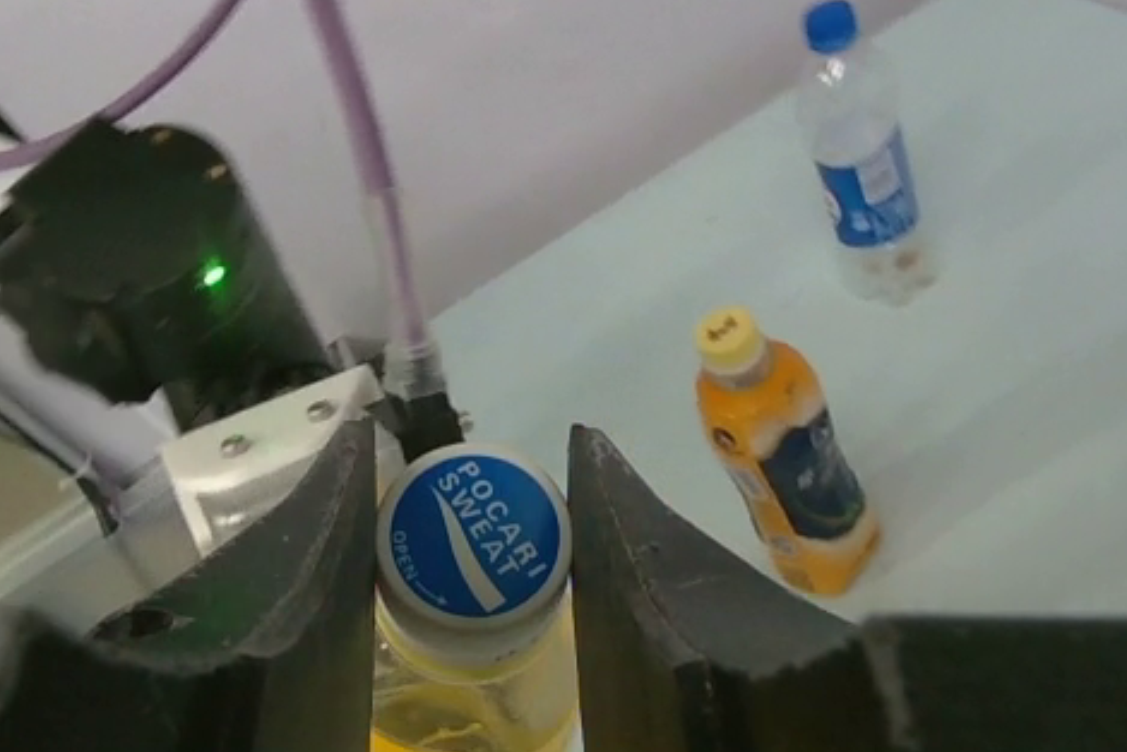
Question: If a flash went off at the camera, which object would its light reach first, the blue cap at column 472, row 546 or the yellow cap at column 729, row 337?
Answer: the blue cap

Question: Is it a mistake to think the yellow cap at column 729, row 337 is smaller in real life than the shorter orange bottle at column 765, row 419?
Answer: no

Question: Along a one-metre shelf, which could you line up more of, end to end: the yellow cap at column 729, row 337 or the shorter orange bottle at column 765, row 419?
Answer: the yellow cap

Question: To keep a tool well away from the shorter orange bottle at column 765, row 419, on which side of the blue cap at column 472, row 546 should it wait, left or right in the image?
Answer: left

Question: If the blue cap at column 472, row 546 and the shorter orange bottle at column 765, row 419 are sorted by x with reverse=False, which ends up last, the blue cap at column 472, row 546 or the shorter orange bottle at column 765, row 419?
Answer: the shorter orange bottle

